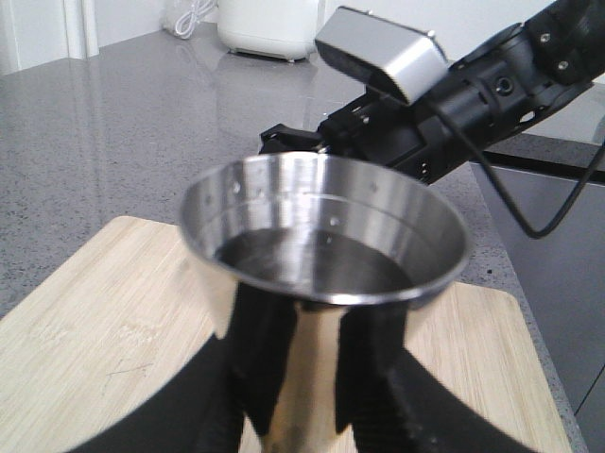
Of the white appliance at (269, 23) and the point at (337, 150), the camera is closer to the point at (337, 150).
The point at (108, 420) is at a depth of 7.7 inches.
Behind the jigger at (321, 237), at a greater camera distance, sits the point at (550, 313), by 29.8 inches.
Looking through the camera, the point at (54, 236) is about 13.1 inches away.
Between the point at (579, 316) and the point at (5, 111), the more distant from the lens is the point at (579, 316).
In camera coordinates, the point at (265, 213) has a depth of 3.9 inches.
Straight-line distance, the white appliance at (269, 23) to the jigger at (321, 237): 34.5 inches.
